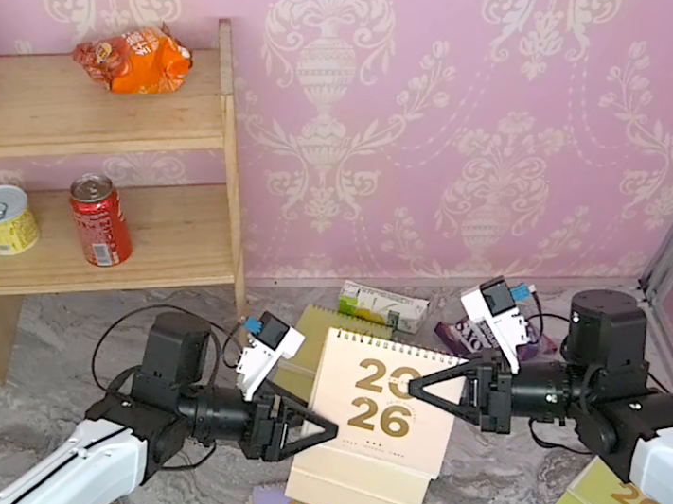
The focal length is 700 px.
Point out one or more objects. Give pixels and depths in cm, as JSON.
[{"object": "orange snack bag", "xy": [154, 60], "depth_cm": 78.2}, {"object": "wooden two-tier shelf", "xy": [33, 108], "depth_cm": 82.1}, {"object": "yellow tin can", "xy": [4, 215], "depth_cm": 93.8}, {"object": "red soda can", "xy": [102, 217], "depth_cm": 88.3}]
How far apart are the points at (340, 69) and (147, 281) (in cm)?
39.0
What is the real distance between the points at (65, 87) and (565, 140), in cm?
71.1
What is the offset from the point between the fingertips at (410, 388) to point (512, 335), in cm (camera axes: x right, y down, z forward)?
9.5, -5.5, -4.1
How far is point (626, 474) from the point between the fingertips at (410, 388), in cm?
22.2
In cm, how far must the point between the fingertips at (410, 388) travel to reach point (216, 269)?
33.9
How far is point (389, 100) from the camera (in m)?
0.991
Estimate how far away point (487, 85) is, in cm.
97.5
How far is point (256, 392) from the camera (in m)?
0.736
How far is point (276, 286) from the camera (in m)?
1.244
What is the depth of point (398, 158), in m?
1.069
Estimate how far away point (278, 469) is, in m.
1.005
